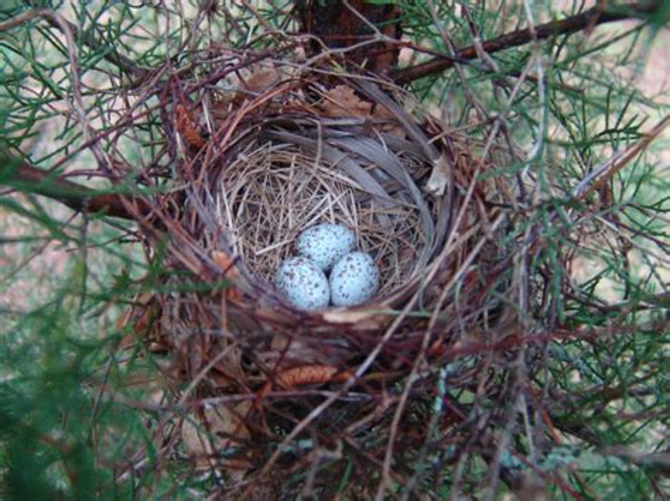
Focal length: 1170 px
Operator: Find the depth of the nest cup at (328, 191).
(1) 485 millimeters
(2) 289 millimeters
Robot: 1
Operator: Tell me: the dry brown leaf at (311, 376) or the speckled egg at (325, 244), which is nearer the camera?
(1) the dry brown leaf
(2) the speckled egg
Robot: 1
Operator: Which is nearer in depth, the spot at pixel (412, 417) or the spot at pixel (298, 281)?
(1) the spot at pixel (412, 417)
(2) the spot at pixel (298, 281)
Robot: 1
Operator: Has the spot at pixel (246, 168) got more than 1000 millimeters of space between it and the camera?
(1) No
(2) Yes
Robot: 1
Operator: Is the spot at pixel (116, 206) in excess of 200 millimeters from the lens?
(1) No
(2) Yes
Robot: 2
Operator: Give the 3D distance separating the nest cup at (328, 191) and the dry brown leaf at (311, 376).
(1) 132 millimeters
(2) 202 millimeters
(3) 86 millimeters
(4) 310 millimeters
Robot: 1
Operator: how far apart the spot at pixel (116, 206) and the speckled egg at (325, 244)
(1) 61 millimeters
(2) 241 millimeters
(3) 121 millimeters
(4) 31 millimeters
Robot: 3
